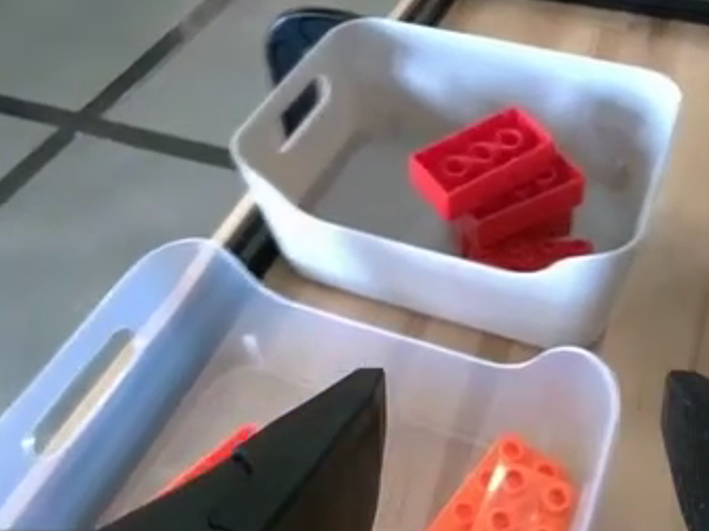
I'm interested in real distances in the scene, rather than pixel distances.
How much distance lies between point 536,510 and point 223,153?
1739mm

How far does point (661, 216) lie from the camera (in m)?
0.38

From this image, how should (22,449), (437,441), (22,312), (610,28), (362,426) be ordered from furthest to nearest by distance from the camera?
(22,312) > (610,28) > (437,441) > (22,449) > (362,426)

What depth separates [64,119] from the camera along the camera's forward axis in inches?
82.13

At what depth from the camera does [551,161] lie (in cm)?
33.5

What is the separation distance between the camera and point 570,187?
335 millimetres

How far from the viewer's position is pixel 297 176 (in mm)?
386

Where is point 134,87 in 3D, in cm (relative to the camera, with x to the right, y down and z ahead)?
(-62.6, -51.7, 214.5)

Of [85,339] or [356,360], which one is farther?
[356,360]

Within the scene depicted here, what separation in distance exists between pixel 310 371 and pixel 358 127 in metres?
0.16

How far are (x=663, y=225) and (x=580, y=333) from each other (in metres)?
0.10

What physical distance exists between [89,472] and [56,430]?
0.03 meters

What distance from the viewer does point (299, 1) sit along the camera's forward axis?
239.0cm

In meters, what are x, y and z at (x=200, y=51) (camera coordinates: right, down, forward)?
(-0.463, -0.658, 2.242)

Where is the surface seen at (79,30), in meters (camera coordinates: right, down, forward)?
(-0.869, -0.756, 2.404)

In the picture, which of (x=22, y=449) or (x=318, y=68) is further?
(x=318, y=68)

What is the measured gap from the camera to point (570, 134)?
383mm

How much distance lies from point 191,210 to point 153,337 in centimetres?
149.8

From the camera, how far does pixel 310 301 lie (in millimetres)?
369

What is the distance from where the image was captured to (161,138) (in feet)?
6.47

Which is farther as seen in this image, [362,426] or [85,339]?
[85,339]

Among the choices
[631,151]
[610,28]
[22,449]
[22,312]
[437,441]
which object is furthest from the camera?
[22,312]

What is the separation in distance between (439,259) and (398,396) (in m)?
0.07
